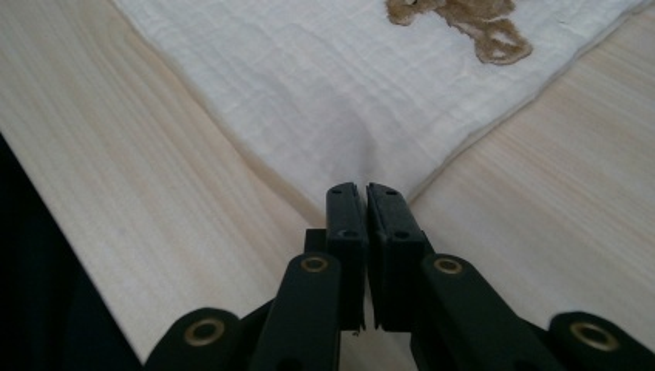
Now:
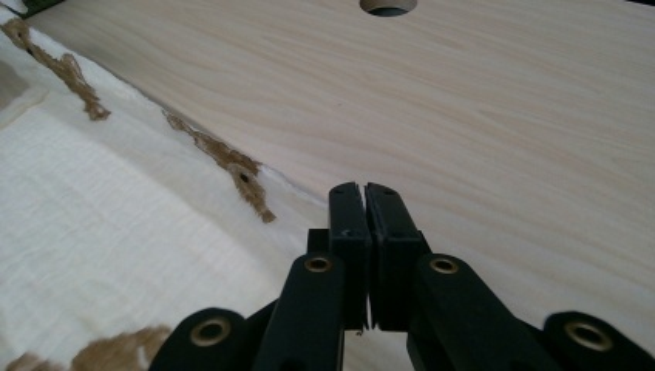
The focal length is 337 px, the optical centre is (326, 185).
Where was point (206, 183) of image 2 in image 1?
out of view
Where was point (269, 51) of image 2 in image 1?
out of view
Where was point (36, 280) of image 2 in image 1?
out of view
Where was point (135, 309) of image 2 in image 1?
out of view
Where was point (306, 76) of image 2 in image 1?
out of view
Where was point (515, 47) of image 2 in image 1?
out of view
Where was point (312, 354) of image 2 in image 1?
on the gripper
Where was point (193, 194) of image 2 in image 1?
out of view
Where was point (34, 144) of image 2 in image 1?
out of view
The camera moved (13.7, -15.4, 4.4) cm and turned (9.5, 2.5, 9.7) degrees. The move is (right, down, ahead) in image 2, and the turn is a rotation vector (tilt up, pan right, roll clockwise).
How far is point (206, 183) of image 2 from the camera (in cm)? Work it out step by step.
In image 1: out of view, so can't triangulate
Estimated depth ≈ 19.3 cm
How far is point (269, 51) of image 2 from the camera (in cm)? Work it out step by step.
In image 1: out of view, so can't triangulate
Estimated depth ≈ 25.9 cm
